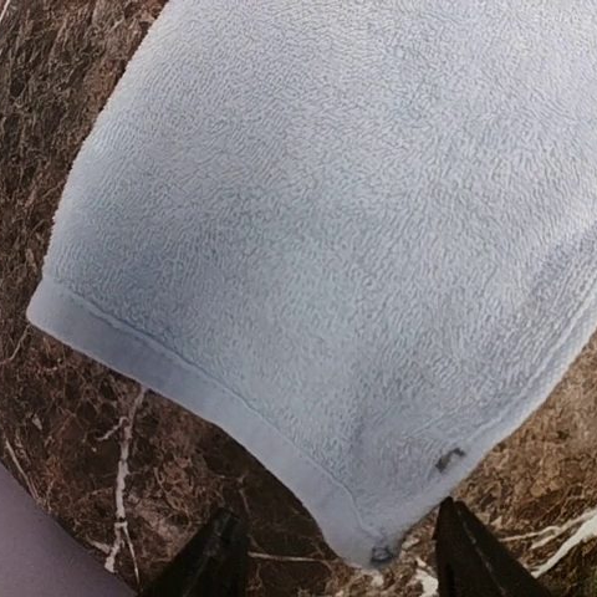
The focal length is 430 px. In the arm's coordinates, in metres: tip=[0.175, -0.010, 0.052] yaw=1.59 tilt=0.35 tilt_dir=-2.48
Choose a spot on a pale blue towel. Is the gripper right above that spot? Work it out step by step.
Pale blue towel: at (351, 224)
Going straight down, the gripper lands at: (364, 460)
Error right in the picture ~ -0.003 m
Error up in the picture ~ 0.070 m
Picture right, in the arm's axes = (cos(yaw), sin(yaw)) = (cos(1.59), sin(1.59)) = (-0.019, 1.000)
Picture up, in the arm's axes = (-sin(yaw), cos(yaw)) = (-1.000, -0.019)
Move = error right * picture right + error up * picture up = -0.003 * (-0.019, 1.000) + 0.070 * (-1.000, -0.019) = (-0.070, -0.004) m
Goal = tip + move = (0.175, -0.010) + (-0.070, -0.004) = (0.105, -0.014) m
Length of the move = sqrt((-0.070)**2 + (-0.004)**2) = 0.070 m
Lined up (within 0.02 m)? 0.070 >= 0.02, so no
